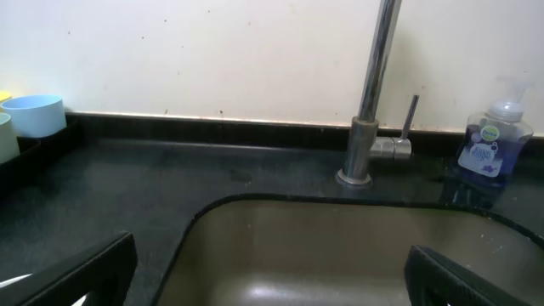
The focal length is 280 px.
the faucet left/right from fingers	0.112m right
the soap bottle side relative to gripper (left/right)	right
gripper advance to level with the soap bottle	0.289m
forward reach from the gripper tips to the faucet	0.259m
